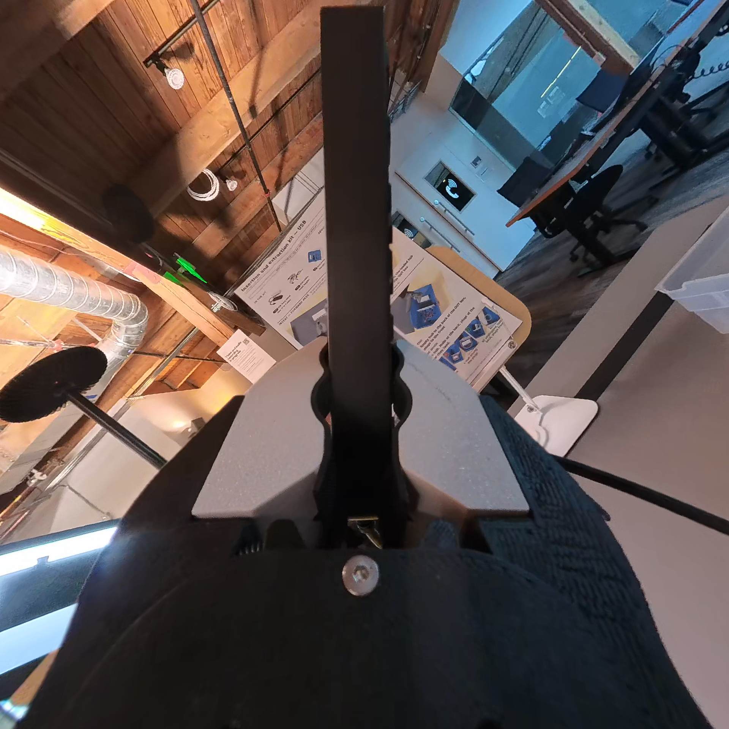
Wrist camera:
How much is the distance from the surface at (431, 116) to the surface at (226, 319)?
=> About 4.65 m.
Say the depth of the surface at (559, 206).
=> About 2.20 m.
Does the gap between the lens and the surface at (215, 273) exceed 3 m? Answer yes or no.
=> Yes.
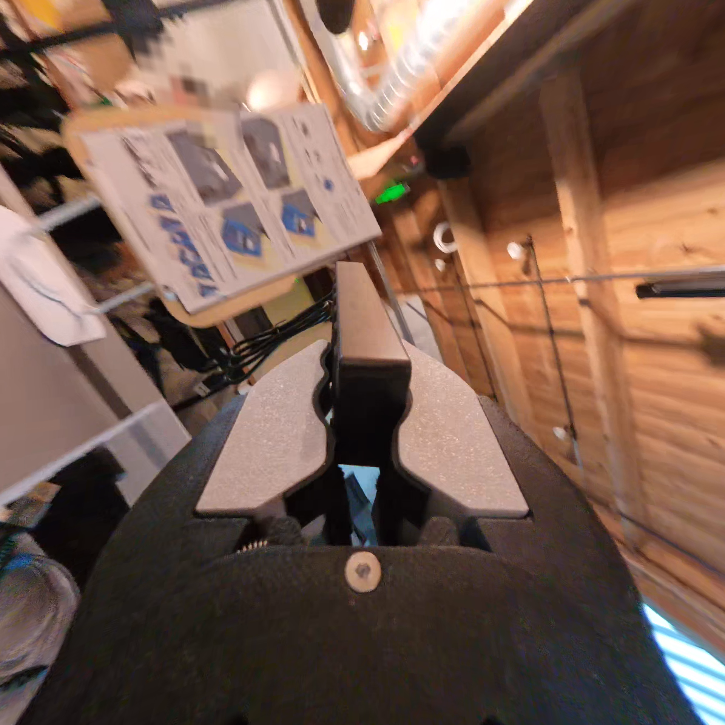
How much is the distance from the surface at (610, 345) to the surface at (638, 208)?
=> About 1.05 m.
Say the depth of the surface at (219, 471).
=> About 0.07 m.
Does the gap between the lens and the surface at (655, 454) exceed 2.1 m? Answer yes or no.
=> Yes.
